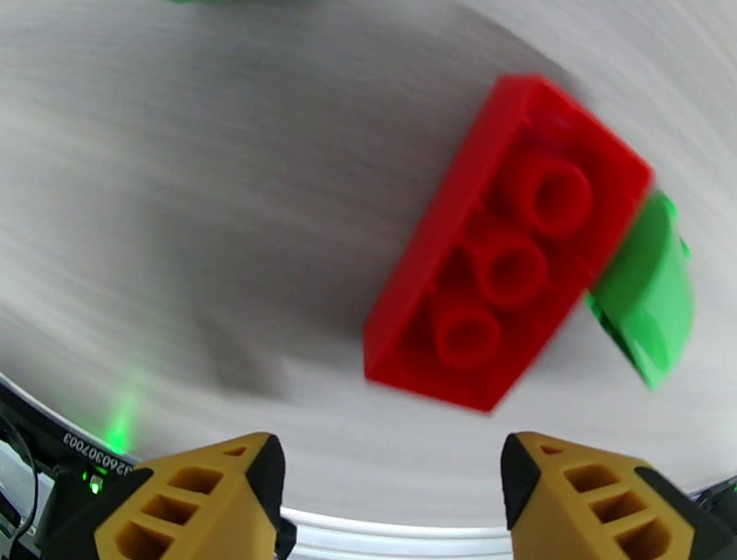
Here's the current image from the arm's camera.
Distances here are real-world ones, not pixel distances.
| the spot at [501, 304] to the spot at [524, 40] straight line | 5.7cm |
| the spot at [410, 254]–the spot at [457, 486] distance | 10.4cm |
| the spot at [570, 350]–the spot at [672, 240] distance | 5.2cm |
| depth difference (the spot at [570, 350] farther than the spot at [672, 240]) | 4.2cm |
| greater camera distance (the spot at [501, 304], the spot at [457, 486]) | the spot at [457, 486] |
| camera range to the spot at [524, 40] | 6.8cm |
| the spot at [535, 345] observed depth | 7.4cm |
| the spot at [410, 254] range from camera | 8.4cm |
